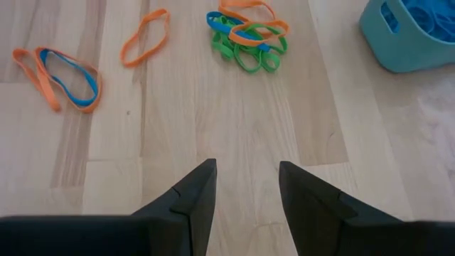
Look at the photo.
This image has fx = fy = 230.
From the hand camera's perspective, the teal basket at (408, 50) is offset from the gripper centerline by 49 mm up.
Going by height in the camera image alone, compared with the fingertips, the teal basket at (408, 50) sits higher.
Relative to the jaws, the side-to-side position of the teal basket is 158 mm right.
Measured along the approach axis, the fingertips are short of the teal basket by 131 mm.
